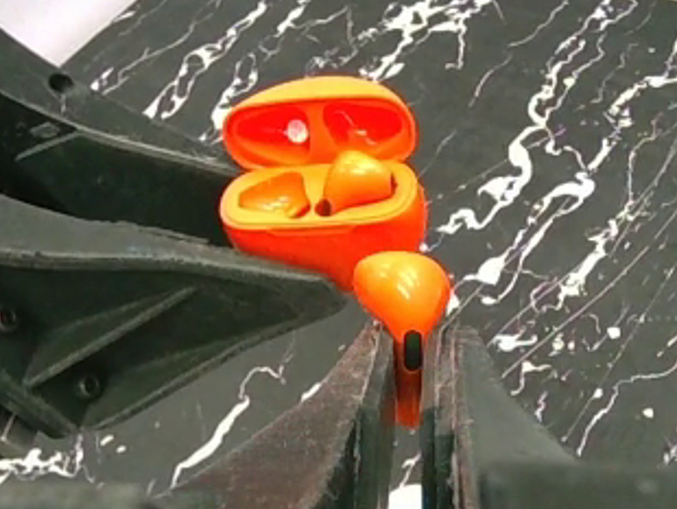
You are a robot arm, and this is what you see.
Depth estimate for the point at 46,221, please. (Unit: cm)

20.3 centimeters.

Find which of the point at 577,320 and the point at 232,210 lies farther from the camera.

The point at 577,320.

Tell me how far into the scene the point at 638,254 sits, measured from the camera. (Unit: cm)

46.0 centimeters.

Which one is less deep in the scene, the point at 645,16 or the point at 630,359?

The point at 630,359.

